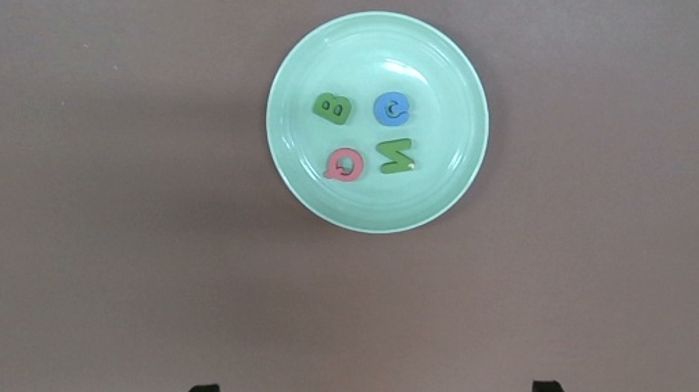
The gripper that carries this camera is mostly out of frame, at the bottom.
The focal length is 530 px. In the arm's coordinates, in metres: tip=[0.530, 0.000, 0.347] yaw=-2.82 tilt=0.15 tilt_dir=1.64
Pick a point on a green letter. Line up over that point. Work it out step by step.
Green letter: at (401, 163)
Where the gripper would land: (409, 168)
Offset right in the picture ≈ -0.009 m
Offset up in the picture ≈ 0.005 m
Picture right, in the arm's axes = (cos(yaw), sin(yaw)) = (cos(-2.82), sin(-2.82)) = (-0.949, -0.316)
Picture up, in the arm's axes = (-sin(yaw), cos(yaw)) = (0.316, -0.949)
Move = offset right × picture right + offset up × picture up = -0.009 × (-0.949, -0.316) + 0.005 × (0.316, -0.949) = (0.010, -0.002) m
Goal = tip + move = (0.530, 0.000) + (0.010, -0.002) = (0.540, -0.002) m
Distance to move = √(0.010² + (-0.002)²) = 0.010 m
Lined up to begin with (within 0.02 m)? 0.010 < 0.02, so yes
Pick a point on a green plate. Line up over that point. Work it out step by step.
Green plate: at (379, 122)
Where the gripper would land: (409, 168)
Offset right in the picture ≈ -0.028 m
Offset up in the picture ≈ 0.044 m
Picture right, in the arm's axes = (cos(yaw), sin(yaw)) = (cos(-2.82), sin(-2.82)) = (-0.949, -0.316)
Picture up, in the arm's axes = (-sin(yaw), cos(yaw)) = (0.316, -0.949)
Move = offset right × picture right + offset up × picture up = -0.028 × (-0.949, -0.316) + 0.044 × (0.316, -0.949) = (0.040, -0.033) m
Goal = tip + move = (0.530, 0.000) + (0.040, -0.033) = (0.570, -0.033) m
Distance to move = √(0.040² + (-0.033)²) = 0.052 m
Lined up to begin with (within 0.02 m)? 0.052 ≥ 0.02, so no
